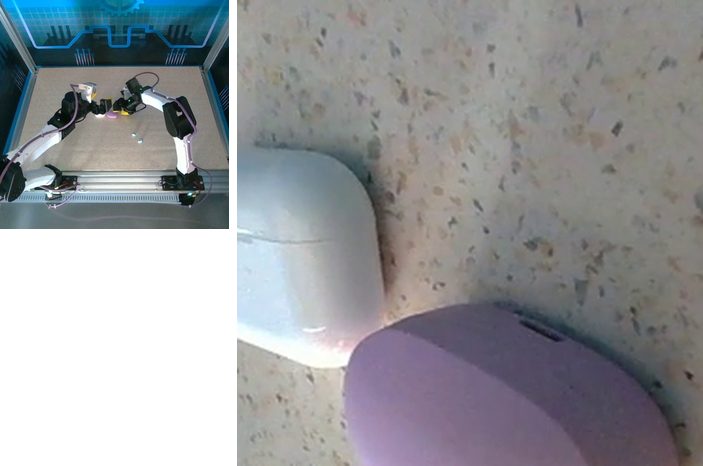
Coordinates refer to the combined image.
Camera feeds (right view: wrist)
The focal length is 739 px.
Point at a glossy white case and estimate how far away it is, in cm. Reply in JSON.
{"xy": [279, 250], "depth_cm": 13.8}
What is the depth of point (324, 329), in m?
0.143
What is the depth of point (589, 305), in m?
0.122
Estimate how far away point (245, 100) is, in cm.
16.9
